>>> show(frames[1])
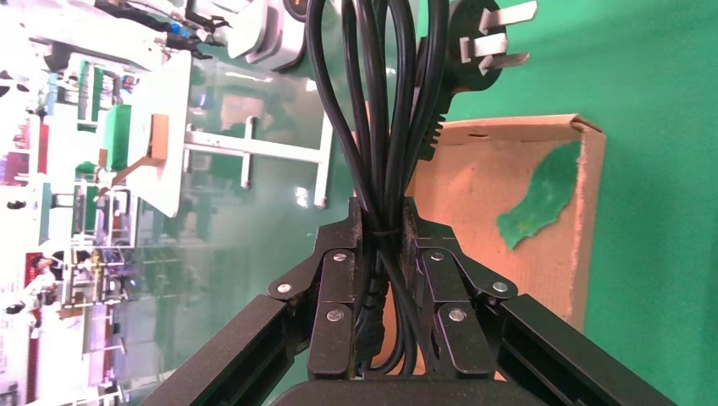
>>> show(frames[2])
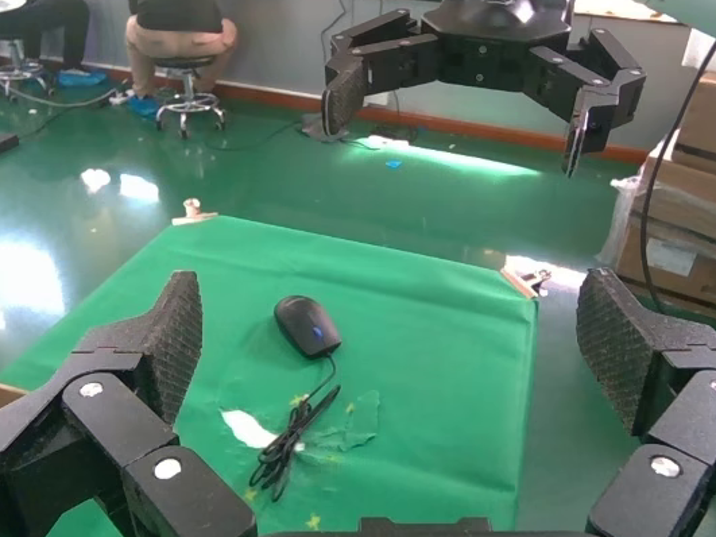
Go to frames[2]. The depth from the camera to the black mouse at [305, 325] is 74 centimeters.
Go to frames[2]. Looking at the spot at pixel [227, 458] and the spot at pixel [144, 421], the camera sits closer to the spot at pixel [144, 421].
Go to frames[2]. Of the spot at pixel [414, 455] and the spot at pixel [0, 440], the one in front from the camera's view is the spot at pixel [0, 440].
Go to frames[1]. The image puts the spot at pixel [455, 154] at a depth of 35 centimeters.
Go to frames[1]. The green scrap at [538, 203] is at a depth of 29 centimeters.
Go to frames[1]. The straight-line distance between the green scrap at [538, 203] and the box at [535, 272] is 6 centimeters.
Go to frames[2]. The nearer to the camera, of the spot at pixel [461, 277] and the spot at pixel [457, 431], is the spot at pixel [457, 431].
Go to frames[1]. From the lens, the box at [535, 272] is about 29 centimeters away.
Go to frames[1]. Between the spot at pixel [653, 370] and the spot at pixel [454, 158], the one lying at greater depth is the spot at pixel [454, 158].
